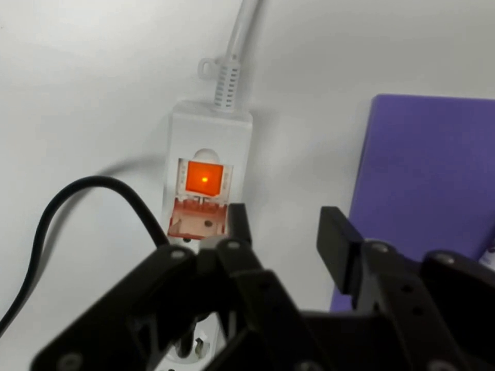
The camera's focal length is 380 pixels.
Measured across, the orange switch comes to 2.2 cm.
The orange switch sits 23.8 cm from the camera.
